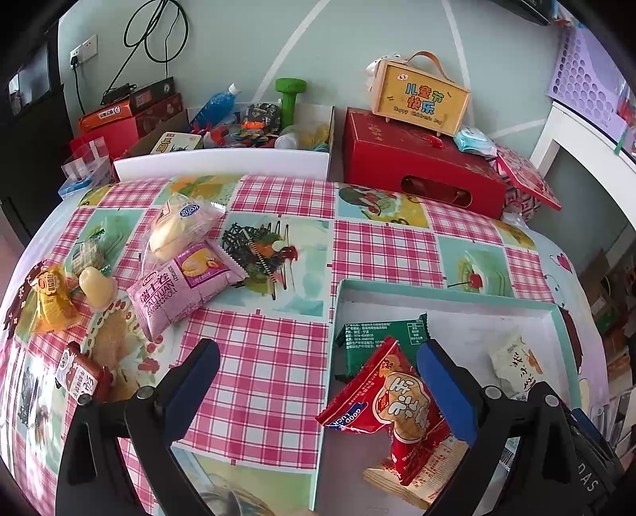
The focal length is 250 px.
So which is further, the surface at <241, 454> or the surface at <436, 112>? The surface at <436, 112>
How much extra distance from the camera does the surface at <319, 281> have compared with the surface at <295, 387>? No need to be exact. 6 centimeters
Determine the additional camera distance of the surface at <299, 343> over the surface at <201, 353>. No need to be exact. 11 centimeters
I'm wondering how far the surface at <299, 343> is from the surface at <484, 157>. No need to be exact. 59 centimeters
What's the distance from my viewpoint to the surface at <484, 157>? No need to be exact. 44 centimeters
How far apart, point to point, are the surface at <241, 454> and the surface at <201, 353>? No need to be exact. 11 centimeters
